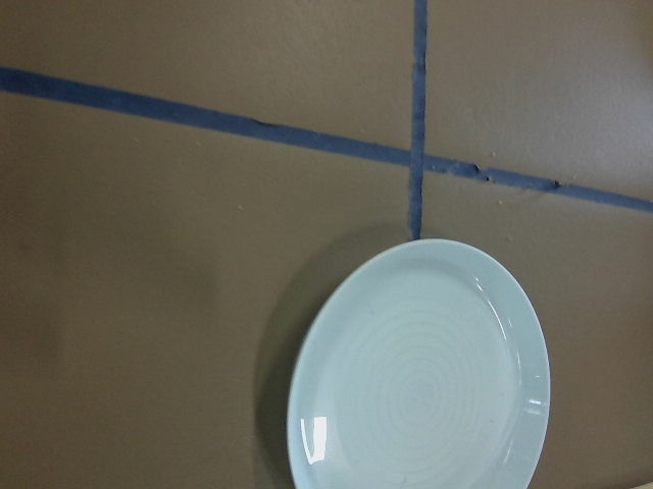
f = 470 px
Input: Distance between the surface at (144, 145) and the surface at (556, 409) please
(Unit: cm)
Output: 32.6 cm
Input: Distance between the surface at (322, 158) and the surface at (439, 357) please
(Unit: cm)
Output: 13.9 cm
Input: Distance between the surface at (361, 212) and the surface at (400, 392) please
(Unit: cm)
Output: 10.7 cm
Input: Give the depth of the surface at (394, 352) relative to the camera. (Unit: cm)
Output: 27.5 cm
